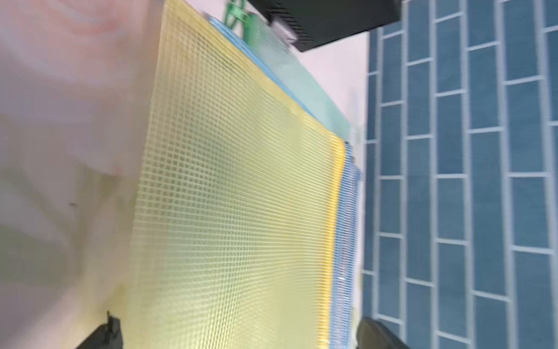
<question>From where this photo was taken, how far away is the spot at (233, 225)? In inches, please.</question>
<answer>7.2 inches</answer>
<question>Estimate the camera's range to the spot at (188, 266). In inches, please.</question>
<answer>6.1 inches</answer>
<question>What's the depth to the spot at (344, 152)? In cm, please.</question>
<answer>35.4 centimetres</answer>
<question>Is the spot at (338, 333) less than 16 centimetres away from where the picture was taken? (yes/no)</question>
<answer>no</answer>
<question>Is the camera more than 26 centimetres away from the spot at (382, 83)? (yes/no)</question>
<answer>yes</answer>
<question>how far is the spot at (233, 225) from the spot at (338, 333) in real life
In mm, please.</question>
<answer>242 millimetres</answer>
